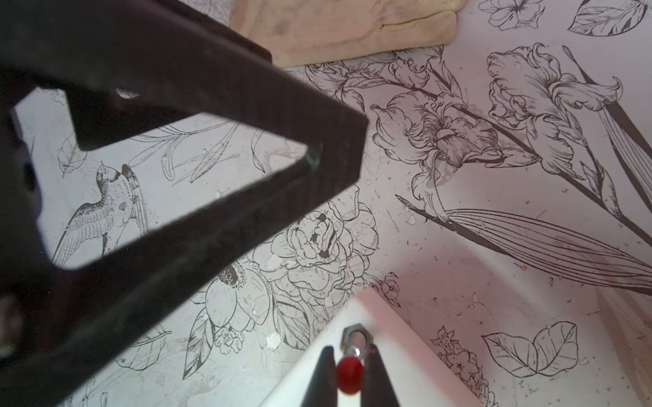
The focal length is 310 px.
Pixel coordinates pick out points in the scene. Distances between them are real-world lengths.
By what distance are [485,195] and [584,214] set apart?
74 millimetres

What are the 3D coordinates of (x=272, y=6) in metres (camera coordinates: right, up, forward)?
(-0.054, 0.188, 0.316)

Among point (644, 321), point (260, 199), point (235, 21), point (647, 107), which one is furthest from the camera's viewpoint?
point (235, 21)

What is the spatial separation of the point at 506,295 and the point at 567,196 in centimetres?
8.9

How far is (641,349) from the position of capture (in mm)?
209

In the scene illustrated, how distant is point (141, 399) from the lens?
0.891 feet

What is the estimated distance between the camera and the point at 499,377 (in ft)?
0.732

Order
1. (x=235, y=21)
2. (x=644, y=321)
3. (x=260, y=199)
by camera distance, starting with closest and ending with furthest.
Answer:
(x=260, y=199), (x=644, y=321), (x=235, y=21)

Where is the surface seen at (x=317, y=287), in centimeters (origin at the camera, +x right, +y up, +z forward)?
(-0.6, -6.3, 26.0)

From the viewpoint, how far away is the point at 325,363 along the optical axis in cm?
8.7

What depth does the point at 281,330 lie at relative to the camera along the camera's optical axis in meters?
0.259

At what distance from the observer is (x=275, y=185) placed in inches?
2.52

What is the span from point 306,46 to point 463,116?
0.525ft

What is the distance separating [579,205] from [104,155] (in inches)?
16.96

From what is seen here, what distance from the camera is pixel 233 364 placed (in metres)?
0.262

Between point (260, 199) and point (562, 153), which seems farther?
point (562, 153)

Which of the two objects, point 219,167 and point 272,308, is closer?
point 272,308

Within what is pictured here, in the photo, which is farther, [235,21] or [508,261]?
[235,21]

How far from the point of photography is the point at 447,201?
0.829 ft

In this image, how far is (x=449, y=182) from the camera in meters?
0.255

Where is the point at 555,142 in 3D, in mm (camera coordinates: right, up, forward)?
(191, 47, 245)

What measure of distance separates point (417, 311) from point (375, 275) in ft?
0.132

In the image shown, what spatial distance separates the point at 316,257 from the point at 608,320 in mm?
219
